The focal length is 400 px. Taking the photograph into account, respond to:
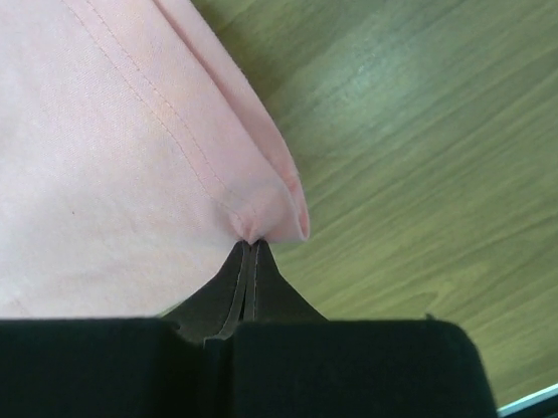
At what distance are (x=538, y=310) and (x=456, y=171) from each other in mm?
104

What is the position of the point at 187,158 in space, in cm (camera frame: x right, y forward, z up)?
(-3.7, 15.6, 2.0)

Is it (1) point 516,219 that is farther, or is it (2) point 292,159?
(1) point 516,219

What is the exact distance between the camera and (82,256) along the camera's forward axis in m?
0.177

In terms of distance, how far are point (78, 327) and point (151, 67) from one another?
0.423 feet

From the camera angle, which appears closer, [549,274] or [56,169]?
[56,169]

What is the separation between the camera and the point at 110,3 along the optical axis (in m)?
0.133

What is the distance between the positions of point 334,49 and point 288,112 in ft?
0.094

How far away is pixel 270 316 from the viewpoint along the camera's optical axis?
81 mm

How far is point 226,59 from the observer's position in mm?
142

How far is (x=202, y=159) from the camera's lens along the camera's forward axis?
6.17 inches

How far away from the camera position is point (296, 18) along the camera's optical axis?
0.139 meters

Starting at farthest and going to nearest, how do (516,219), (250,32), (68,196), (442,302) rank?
(442,302)
(516,219)
(68,196)
(250,32)

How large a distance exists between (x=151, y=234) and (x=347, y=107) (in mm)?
99

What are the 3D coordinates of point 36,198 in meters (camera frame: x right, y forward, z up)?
(-0.103, 0.163, 0.004)

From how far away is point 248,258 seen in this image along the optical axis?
0.124 meters

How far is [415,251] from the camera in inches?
7.56

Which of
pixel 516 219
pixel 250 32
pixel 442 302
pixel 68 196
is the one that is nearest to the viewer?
pixel 250 32

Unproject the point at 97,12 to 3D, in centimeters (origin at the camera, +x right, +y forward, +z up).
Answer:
(-6.4, 13.4, 6.9)

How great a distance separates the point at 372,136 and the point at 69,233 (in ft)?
0.450

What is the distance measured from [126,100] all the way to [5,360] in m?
0.132

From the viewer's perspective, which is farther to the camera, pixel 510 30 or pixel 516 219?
pixel 516 219

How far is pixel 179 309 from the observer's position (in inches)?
3.37
